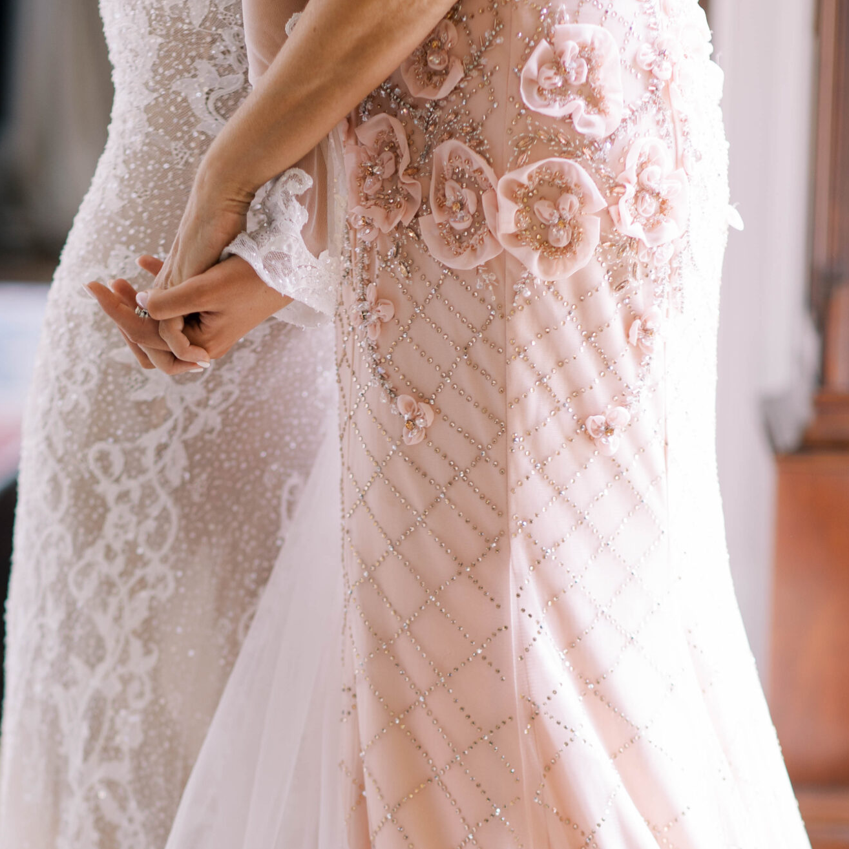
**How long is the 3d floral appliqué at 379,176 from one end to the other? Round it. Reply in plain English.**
Based on the photo, the length of the 3d floral appliqué at 379,176 is estimated at 8 centimeters.

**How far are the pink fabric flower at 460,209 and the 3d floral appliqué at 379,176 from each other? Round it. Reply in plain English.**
Taking depth into account, the pink fabric flower at 460,209 and the 3d floral appliqué at 379,176 are 6 centimeters apart.

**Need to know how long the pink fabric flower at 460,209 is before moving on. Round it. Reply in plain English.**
At full length, the pink fabric flower at 460,209 measures close to 8 centimeters.

